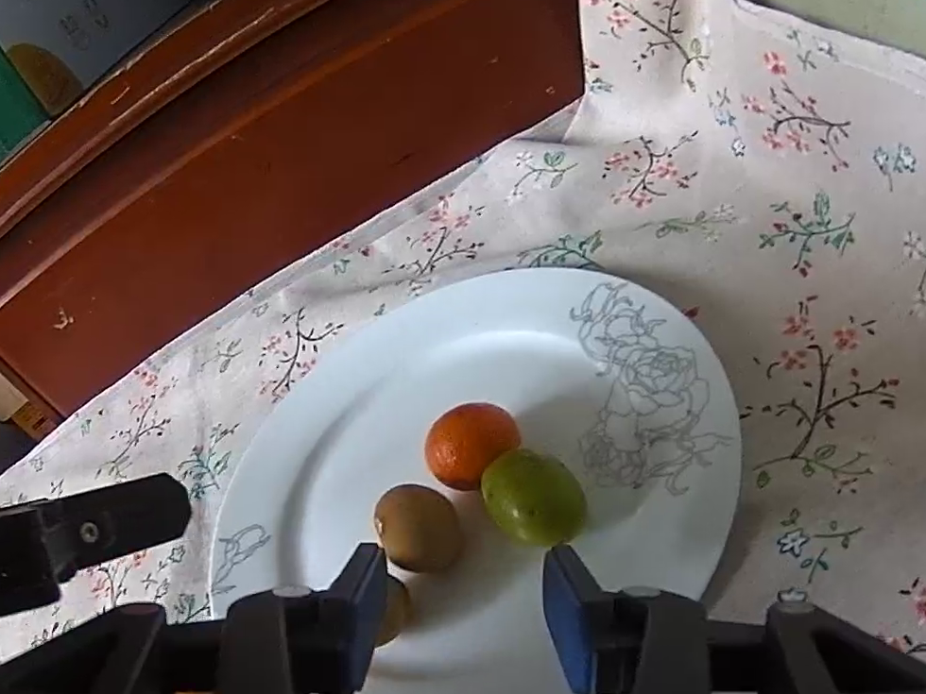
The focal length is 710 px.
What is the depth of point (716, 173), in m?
0.30
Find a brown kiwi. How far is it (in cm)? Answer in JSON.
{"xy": [419, 527], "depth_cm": 22.3}
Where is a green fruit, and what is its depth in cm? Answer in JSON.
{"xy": [532, 496], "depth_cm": 20.7}
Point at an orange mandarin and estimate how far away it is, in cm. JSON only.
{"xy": [473, 442], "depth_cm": 22.9}
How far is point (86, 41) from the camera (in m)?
0.34
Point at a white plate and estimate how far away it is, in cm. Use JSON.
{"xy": [299, 442], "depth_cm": 30.0}
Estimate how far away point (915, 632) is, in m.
0.15
